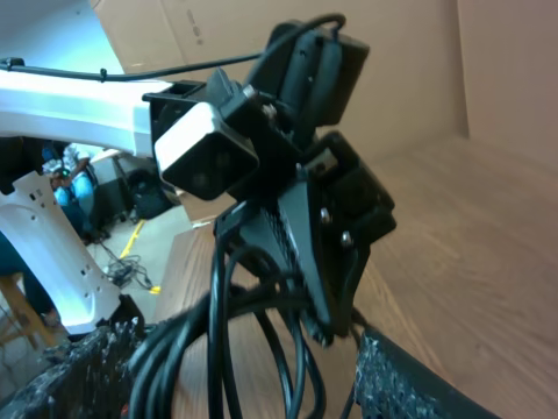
I need to know which of the spot at (535, 196) and the spot at (483, 58) is farther from the camera. Answer: The spot at (483, 58).
I need to know which of the spot at (217, 165) and the spot at (387, 251) is farther from the camera. Answer: The spot at (387, 251).
I need to know which of the spot at (391, 112) and the spot at (433, 348) is farther from the camera. Answer: The spot at (391, 112).
Next, the distance between the spot at (217, 165) and the spot at (477, 322). Answer: Approx. 44.8 cm.
